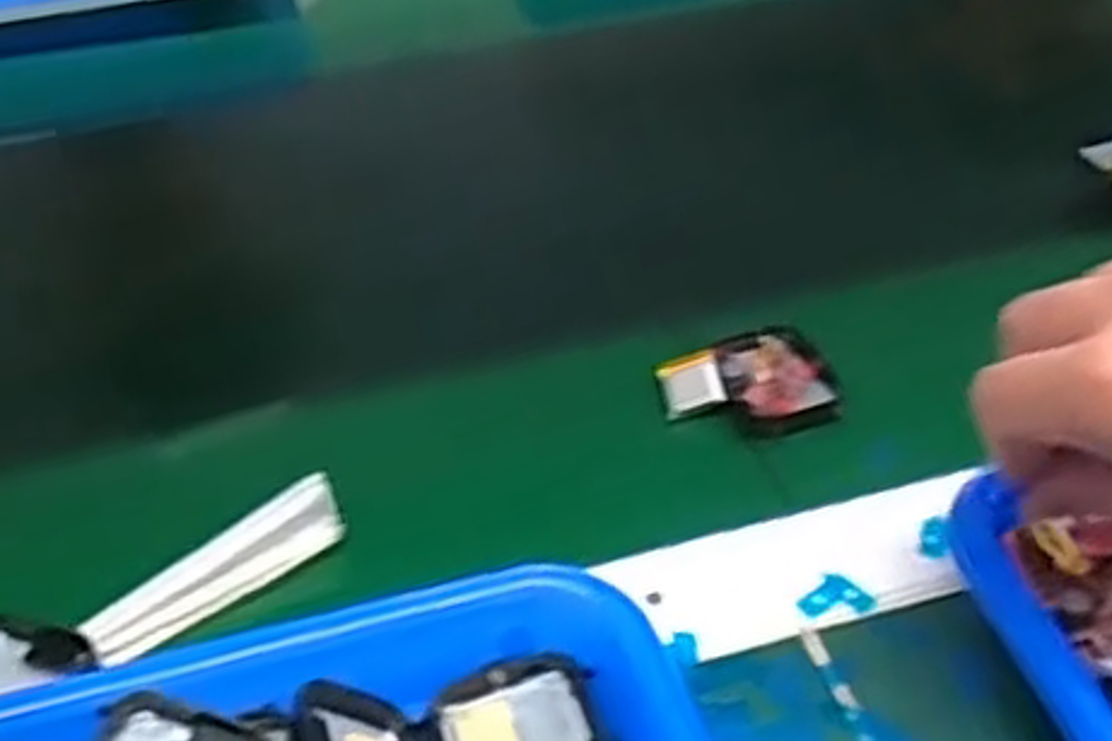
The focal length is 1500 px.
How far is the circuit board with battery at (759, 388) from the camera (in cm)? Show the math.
Opposite edges: (664, 412), (830, 365)
Actual size ≈ 5.9 cm
Size in pixels = √((830 − 664)² + (412 − 365)²) = 173 px
Depth = focal length × actual size ÷ size in pixels = 1500 × 5.9 ÷ 173 = 51.2 cm
